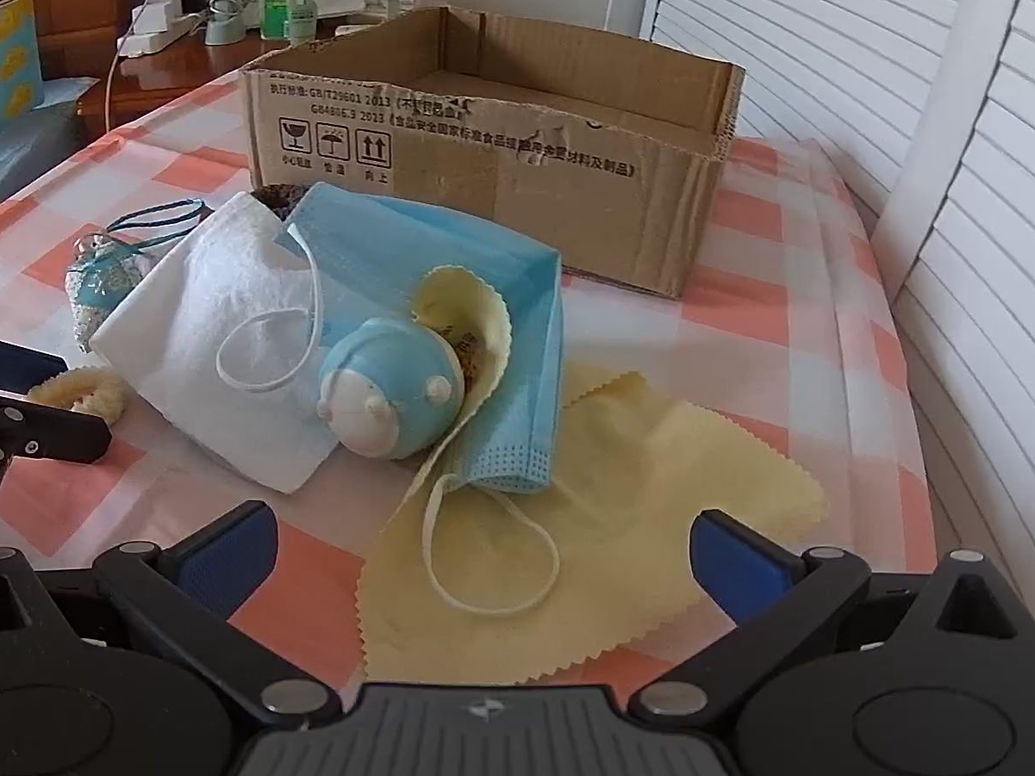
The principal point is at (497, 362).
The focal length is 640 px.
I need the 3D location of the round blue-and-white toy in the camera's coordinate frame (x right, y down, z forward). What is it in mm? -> (-29, 5, 195)
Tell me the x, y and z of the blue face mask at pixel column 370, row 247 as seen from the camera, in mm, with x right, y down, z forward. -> (-37, -38, 205)
